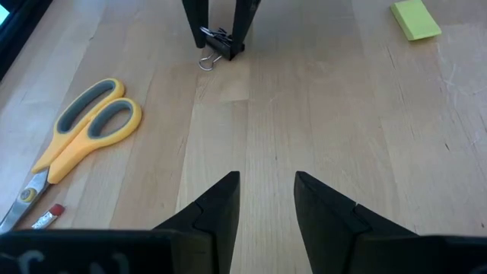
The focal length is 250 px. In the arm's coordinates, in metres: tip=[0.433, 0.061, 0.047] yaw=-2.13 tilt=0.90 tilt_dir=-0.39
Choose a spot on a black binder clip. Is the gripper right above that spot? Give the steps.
Black binder clip: pixel (225, 43)
Spot straight below the gripper: (279, 211)
Offset right in the image ≈ -0.036 m
Offset up in the image ≈ 0.144 m
Image right, in the arm's axes = (cos(yaw), sin(yaw)) = (cos(-2.13), sin(-2.13)) = (-0.531, -0.848)
Image up, in the arm's axes = (-sin(yaw), cos(yaw)) = (0.848, -0.531)
Move = offset right × image right + offset up × image up = -0.036 × (-0.531, -0.848) + 0.144 × (0.848, -0.531) = (0.141, -0.046) m
Target = tip + move = (0.433, 0.061) + (0.141, -0.046) = (0.574, 0.015) m
Distance to move = √(0.141² + (-0.046)²) = 0.148 m
Lined up (within 0.02 m)? 0.148 ≥ 0.02, so no
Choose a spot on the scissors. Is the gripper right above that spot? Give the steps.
Scissors: pixel (78, 138)
Spot straight below the gripper: (279, 211)
Offset right in the image ≈ -0.159 m
Offset up in the image ≈ 0.064 m
Image right, in the arm's axes = (cos(yaw), sin(yaw)) = (cos(-2.13), sin(-2.13)) = (-0.531, -0.848)
Image up, in the arm's axes = (-sin(yaw), cos(yaw)) = (0.848, -0.531)
Move = offset right × image right + offset up × image up = -0.159 × (-0.531, -0.848) + 0.064 × (0.848, -0.531) = (0.139, 0.101) m
Target = tip + move = (0.433, 0.061) + (0.139, 0.101) = (0.572, 0.162) m
Distance to move = √(0.139² + 0.101²) = 0.172 m
Lined up (within 0.02 m)? 0.172 ≥ 0.02, so no
